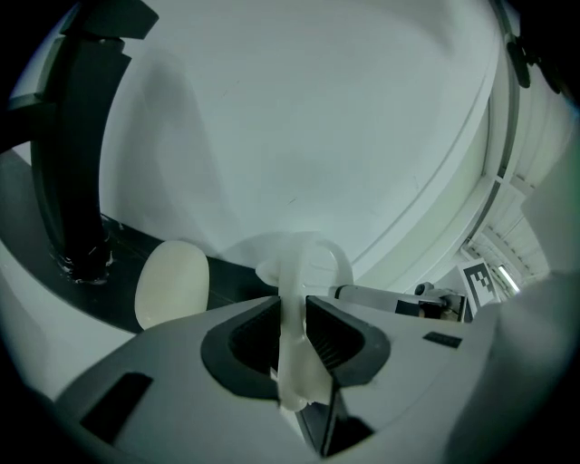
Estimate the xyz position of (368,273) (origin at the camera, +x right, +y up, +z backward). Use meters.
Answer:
(0.204, -0.111, -0.324)

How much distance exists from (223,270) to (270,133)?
163 millimetres

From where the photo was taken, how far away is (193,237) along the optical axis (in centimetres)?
13.3

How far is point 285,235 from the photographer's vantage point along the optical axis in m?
0.168

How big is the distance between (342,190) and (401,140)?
107 millimetres

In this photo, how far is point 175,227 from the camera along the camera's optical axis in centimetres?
11.8

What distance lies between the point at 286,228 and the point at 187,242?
117 mm

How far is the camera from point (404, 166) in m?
0.151

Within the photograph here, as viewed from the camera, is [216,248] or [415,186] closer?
[216,248]

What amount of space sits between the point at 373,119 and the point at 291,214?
138 millimetres

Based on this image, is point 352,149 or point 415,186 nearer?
point 352,149

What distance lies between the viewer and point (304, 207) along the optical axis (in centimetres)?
15.1

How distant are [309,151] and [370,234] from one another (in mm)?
180

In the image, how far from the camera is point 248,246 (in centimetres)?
16.3

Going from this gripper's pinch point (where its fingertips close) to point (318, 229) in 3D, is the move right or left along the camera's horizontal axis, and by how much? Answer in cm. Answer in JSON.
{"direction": "right", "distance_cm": 2.9}

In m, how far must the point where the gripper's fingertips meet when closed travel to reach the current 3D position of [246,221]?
0.089

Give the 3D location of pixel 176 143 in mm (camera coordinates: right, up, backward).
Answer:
(-90, 69, -78)

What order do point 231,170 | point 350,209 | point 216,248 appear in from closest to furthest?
1. point 231,170
2. point 216,248
3. point 350,209

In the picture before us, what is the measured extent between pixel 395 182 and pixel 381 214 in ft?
0.179

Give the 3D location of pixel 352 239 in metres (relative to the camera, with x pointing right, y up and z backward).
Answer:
(0.103, -0.014, -0.214)

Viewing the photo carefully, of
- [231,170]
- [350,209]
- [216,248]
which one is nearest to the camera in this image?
[231,170]

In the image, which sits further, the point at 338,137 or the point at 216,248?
the point at 216,248

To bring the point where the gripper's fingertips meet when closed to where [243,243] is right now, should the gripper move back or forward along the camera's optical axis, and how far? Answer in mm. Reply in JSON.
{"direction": "forward", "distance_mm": 47}

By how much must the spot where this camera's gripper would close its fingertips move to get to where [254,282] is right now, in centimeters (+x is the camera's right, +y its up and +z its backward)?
(-6.0, -1.9, -7.3)

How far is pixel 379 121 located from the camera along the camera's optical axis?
10.8 cm

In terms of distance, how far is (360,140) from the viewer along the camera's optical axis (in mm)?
118

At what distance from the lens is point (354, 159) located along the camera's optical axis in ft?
0.425
